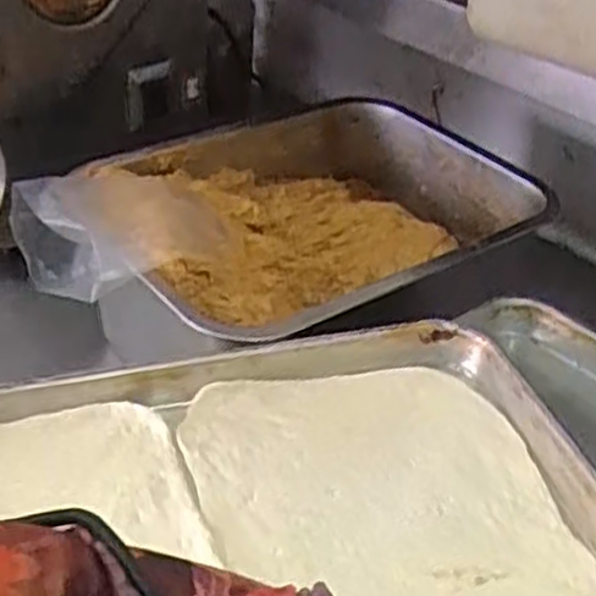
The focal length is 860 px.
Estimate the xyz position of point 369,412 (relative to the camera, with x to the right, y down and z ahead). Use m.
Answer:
(0.043, 0.069, 0.519)

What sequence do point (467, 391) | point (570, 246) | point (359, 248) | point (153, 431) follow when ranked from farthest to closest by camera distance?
point (570, 246) > point (359, 248) > point (467, 391) > point (153, 431)

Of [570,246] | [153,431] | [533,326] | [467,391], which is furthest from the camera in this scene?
[570,246]

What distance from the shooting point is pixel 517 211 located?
749mm

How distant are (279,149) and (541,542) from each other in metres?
0.48

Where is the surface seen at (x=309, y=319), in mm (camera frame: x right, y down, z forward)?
(7, 14, 557)

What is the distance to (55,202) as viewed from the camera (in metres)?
0.57

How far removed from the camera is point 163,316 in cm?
74.1

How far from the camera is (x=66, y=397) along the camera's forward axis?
49.2cm

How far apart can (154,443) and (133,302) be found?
0.26 m

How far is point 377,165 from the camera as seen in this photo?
86.4cm

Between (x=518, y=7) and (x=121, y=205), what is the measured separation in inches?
11.61

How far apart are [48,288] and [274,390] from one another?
0.18m

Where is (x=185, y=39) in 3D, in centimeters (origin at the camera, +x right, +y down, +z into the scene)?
(-11.9, -27.1, 91.5)

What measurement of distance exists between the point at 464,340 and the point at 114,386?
0.733 ft

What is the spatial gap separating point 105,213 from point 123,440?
181mm

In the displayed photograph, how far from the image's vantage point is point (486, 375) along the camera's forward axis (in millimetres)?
539

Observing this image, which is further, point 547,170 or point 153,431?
point 547,170

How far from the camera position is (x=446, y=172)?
81.3 cm

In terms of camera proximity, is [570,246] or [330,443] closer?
[330,443]

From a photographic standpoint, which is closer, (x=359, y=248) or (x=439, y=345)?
(x=439, y=345)

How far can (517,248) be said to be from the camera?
3.079 feet

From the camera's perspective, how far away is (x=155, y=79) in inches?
32.21
